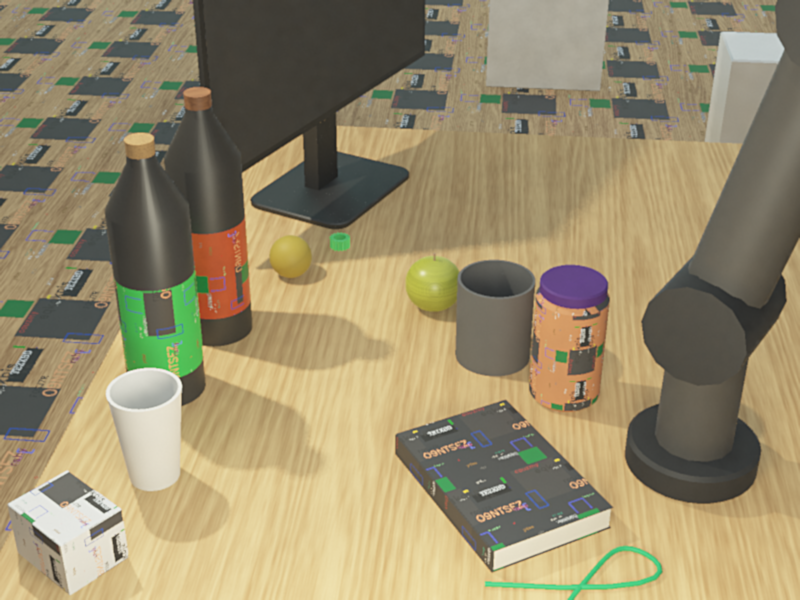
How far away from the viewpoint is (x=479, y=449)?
126.9cm

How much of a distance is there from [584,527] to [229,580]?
0.346 meters

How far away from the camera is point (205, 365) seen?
1.447 m

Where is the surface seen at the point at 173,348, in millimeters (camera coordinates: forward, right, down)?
(1334, -248, 53)

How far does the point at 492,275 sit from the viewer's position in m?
1.459

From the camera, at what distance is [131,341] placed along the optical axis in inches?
52.49

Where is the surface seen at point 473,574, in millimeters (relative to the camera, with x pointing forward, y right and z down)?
(1151, 70, 260)

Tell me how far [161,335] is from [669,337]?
53.9 centimetres

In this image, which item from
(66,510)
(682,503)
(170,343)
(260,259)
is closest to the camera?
(66,510)

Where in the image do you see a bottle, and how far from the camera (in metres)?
(155,270), 1.279 metres

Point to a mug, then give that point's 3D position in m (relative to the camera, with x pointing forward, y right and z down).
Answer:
(494, 320), at (1.390, 0.108, 0.023)

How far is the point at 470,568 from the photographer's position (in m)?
1.158

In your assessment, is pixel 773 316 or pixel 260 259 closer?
pixel 773 316

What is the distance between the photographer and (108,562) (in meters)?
1.148

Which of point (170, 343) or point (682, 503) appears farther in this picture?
point (170, 343)

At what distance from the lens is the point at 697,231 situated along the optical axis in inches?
68.56

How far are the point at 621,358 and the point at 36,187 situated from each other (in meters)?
2.429

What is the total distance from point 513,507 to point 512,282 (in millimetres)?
348

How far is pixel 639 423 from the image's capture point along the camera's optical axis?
1296 millimetres
